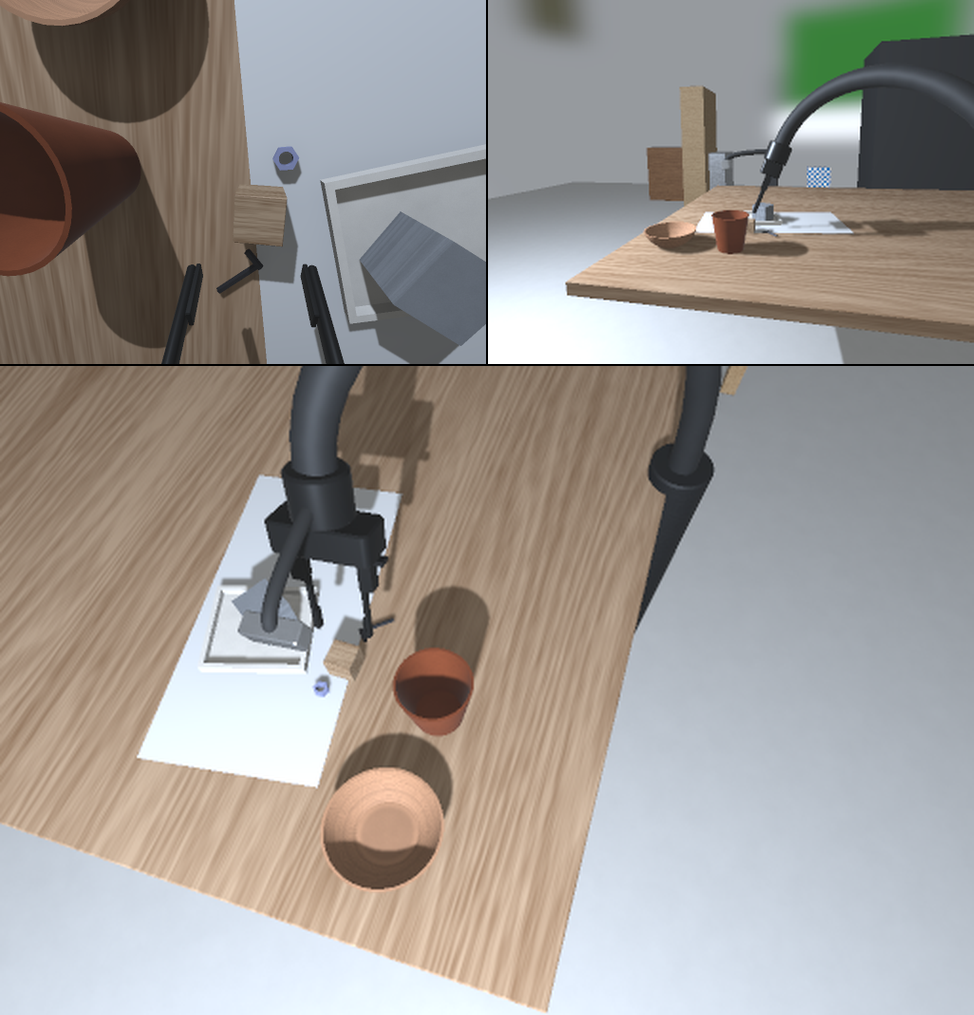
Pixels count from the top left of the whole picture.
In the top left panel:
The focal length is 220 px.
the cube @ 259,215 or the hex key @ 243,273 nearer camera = cube
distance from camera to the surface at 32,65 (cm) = 17.0
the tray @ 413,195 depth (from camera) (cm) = 16.2
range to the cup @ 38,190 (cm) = 15.7
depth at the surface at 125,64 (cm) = 16.4
